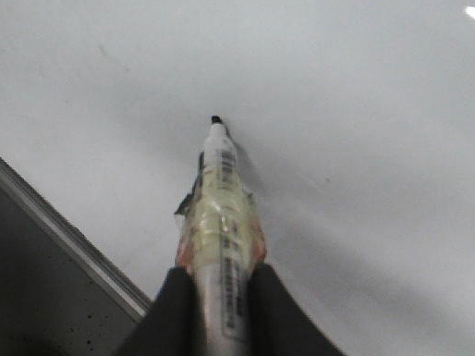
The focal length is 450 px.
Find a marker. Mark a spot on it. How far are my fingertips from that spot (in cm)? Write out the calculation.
Where the fingertips would meet: at (226, 302), depth ≈ 11.7 cm
Marker: at (221, 249), depth ≈ 11.6 cm
Ahead = object depth - fingertip depth = 11.6 - 11.7 = -0.1 cm
Right of the fingertips ≈ -0.1 cm
Down from the fingertips ≈ -1.4 cm
Straight-line distance = √(ahead² + right² + down²) = √((-0.1)² + (-0.1)² + (-1.4)²) = 1.4 cm
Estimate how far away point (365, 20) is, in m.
0.134
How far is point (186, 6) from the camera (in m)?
0.165
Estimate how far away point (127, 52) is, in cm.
18.9
